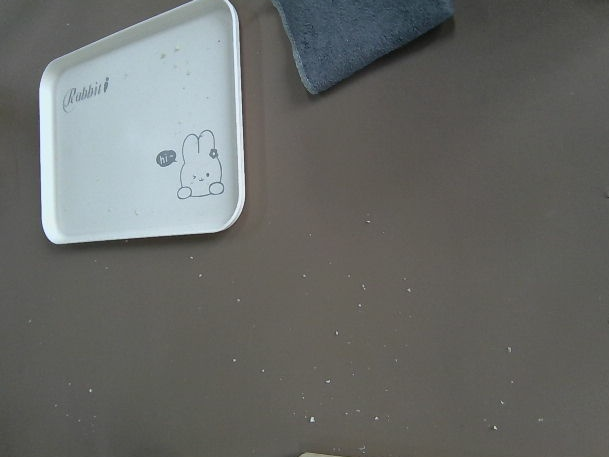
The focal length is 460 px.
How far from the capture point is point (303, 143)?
38.9 cm

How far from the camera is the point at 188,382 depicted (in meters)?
0.452

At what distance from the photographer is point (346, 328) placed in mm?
366

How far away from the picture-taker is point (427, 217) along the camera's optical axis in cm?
33.4

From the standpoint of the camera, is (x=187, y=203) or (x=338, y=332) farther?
(x=187, y=203)

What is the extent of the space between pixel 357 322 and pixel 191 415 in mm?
206

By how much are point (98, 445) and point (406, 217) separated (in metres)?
0.438

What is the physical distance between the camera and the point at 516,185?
0.304 meters

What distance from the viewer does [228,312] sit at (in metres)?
0.428

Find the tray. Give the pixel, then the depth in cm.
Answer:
(135, 142), 49.6 cm

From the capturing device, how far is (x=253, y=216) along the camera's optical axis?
0.415 metres

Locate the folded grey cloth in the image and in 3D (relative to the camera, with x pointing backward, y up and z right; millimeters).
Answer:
(364,33), at (-352, 148, 46)

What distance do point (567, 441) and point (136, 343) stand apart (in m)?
0.399

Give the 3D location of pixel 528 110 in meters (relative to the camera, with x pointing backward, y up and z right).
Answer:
(-0.301, 0.077, 0.146)

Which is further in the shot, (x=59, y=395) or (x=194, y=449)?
(x=59, y=395)

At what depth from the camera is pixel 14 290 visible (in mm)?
618

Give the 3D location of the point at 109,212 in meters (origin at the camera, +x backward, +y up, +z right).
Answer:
(-0.515, 0.018, -0.217)

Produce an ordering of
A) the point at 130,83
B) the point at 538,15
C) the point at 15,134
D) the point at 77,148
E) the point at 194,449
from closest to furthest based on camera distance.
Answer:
the point at 538,15, the point at 194,449, the point at 130,83, the point at 77,148, the point at 15,134

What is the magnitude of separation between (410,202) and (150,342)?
30.9 centimetres
